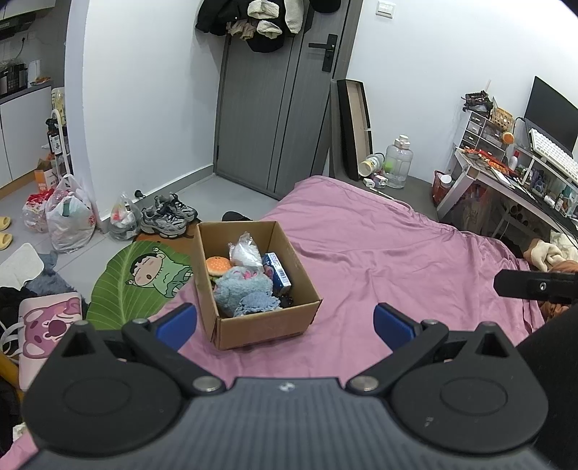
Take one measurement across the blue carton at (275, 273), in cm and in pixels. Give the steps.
Physical size ≈ 8.0 cm
Endpoints: (267, 253), (284, 294)
Size in pixels = √((284 - 267)² + (294 - 253)²) = 44 px
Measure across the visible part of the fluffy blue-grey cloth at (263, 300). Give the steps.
Physical size ≈ 5.8 cm
Endpoints: (238, 305), (278, 298)
Size in pixels = √((278 - 238)² + (305 - 298)²) = 41 px
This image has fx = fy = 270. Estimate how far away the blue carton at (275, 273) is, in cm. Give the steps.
Distance = focal length × physical size / size in pixels = 270 × 8.0 / 44 = 49.1 cm
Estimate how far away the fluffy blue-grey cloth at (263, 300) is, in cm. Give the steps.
Distance = focal length × physical size / size in pixels = 270 × 5.8 / 41 = 38.2 cm
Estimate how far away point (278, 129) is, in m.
1.490
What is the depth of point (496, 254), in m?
0.702
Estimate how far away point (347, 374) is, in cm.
39.1
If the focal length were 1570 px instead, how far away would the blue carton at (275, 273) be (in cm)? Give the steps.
Distance = focal length × physical size / size in pixels = 1570 × 8.0 / 44 = 285.5 cm
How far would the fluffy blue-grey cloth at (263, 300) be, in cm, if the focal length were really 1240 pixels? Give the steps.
Distance = focal length × physical size / size in pixels = 1240 × 5.8 / 41 = 175.4 cm
